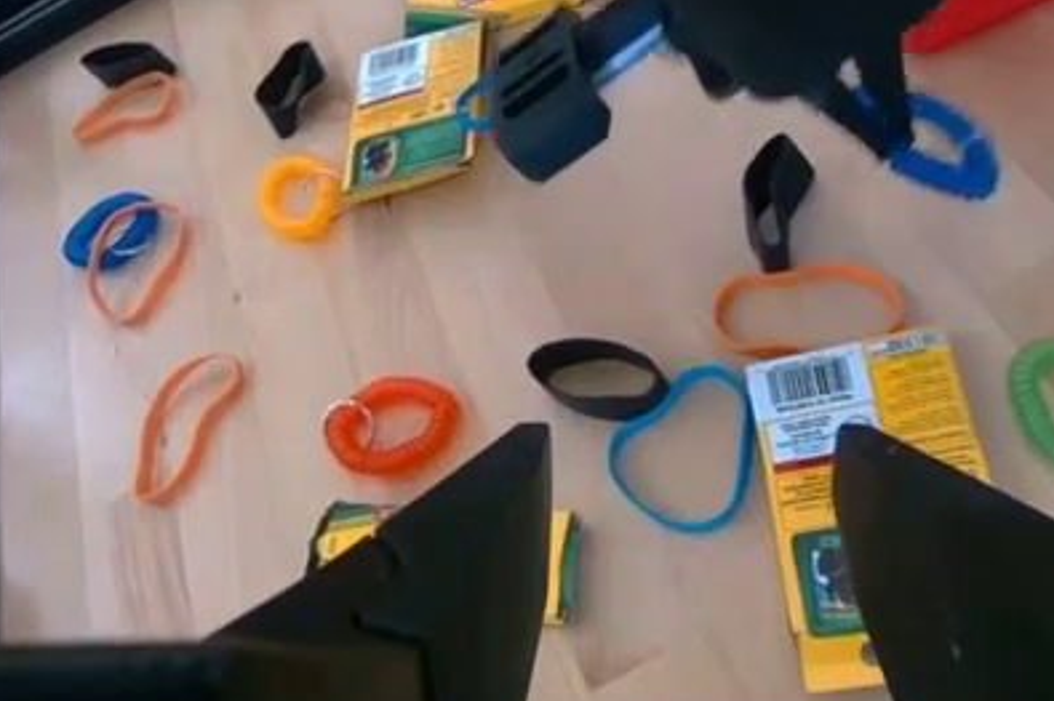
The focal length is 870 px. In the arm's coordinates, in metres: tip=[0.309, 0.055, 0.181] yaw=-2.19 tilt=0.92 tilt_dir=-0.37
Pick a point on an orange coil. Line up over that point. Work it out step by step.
Orange coil: at (398, 390)
Where the gripper would land: (846, 663)
Error right in the picture ≈ -0.171 m
Error up in the picture ≈ 0.115 m
Picture right, in the arm's axes = (cos(yaw), sin(yaw)) = (cos(-2.19), sin(-2.19)) = (-0.580, -0.814)
Picture up, in the arm's axes = (-sin(yaw), cos(yaw)) = (0.814, -0.580)
Move = error right × picture right + error up × picture up = -0.171 × (-0.580, -0.814) + 0.115 × (0.814, -0.580) = (0.193, 0.072) m
Target = tip + move = (0.309, 0.055) + (0.193, 0.072) = (0.502, 0.127) m
Length of the move = √(0.193² + 0.072²) = 0.206 m
Lined up before the move (within 0.02 m)? 0.206 ≥ 0.02, so no
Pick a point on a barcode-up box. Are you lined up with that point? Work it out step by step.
Barcode-up box: at (879, 382)
Where the gripper would land: (846, 663)
Error right in the picture ≈ 0.022 m
Error up in the picture ≈ 0.090 m
Picture right, in the arm's axes = (cos(yaw), sin(yaw)) = (cos(-2.19), sin(-2.19)) = (-0.580, -0.814)
Picture up, in the arm's axes = (-sin(yaw), cos(yaw)) = (0.814, -0.580)
Move = error right × picture right + error up × picture up = 0.022 × (-0.580, -0.814) + 0.090 × (0.814, -0.580) = (0.060, -0.070) m
Target = tip + move = (0.309, 0.055) + (0.060, -0.070) = (0.369, -0.015) m
Length of the move = √(0.060² + (-0.070)²) = 0.092 m
Lined up (within 0.02 m)? 0.092 ≥ 0.02, so no
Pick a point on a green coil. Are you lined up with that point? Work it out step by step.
Green coil: at (1049, 355)
Where the gripper would land: (846, 663)
Error right in the picture ≈ 0.079 m
Error up in the picture ≈ 0.097 m
Picture right, in the arm's axes = (cos(yaw), sin(yaw)) = (cos(-2.19), sin(-2.19)) = (-0.580, -0.814)
Picture up, in the arm's axes = (-sin(yaw), cos(yaw)) = (0.814, -0.580)
Move = error right × picture right + error up × picture up = 0.079 × (-0.580, -0.814) + 0.097 × (0.814, -0.580) = (0.033, -0.121) m
Target = tip + move = (0.309, 0.055) + (0.033, -0.121) = (0.342, -0.066) m
Length of the move = √(0.033² + (-0.121)²) = 0.125 m
Lined up (within 0.02 m)? 0.125 ≥ 0.02, so no
